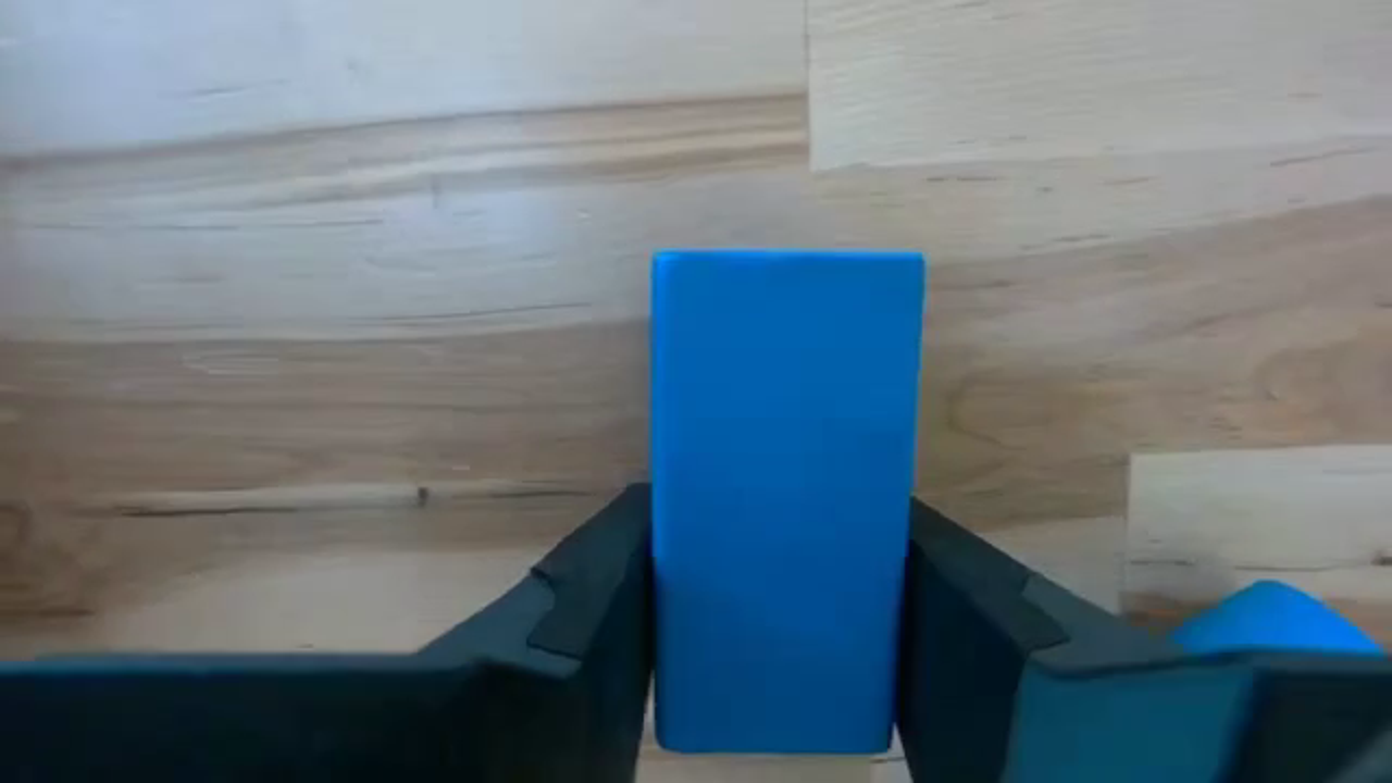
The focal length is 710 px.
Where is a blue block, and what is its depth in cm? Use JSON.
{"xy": [786, 325], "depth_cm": 7.9}
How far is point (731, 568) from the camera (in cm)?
8.4
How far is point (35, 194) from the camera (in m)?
0.107
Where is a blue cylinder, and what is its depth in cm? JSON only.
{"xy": [1273, 618], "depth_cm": 10.0}
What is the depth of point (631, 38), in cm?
9.9
